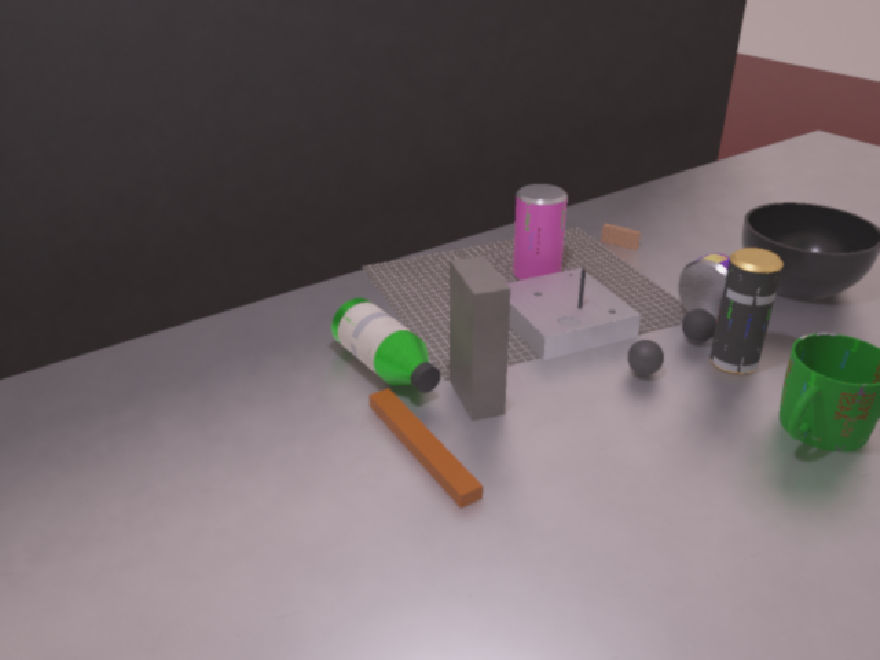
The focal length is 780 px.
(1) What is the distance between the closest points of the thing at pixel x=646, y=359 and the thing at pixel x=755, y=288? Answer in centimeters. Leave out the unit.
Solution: 6.2
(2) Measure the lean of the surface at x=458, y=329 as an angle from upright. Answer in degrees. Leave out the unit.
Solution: 0
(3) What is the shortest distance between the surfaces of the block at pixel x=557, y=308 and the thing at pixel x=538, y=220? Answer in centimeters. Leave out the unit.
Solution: 2.3
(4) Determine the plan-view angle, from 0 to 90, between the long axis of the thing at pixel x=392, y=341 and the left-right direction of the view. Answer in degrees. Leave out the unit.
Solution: 54
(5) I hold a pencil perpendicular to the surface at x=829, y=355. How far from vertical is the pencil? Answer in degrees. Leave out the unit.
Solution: 89
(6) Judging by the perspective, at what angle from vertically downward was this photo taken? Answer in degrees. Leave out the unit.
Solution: 59
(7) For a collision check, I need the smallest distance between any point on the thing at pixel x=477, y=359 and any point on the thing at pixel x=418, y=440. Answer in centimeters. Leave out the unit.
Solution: 5.4
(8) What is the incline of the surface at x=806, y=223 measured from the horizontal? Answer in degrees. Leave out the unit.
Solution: 80
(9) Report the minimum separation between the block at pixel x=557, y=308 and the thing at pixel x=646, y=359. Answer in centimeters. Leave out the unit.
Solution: 4.6
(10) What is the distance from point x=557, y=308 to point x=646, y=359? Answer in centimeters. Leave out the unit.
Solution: 13.6
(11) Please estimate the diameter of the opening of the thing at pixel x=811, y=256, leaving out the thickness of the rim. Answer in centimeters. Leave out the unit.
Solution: 15.9
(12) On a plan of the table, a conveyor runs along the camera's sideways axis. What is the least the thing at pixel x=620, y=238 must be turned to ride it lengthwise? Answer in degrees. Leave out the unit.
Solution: 33
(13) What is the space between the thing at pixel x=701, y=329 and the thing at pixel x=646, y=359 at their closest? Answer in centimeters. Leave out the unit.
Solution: 6.5
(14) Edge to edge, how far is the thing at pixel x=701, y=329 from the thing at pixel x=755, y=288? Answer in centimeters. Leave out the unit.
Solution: 1.1
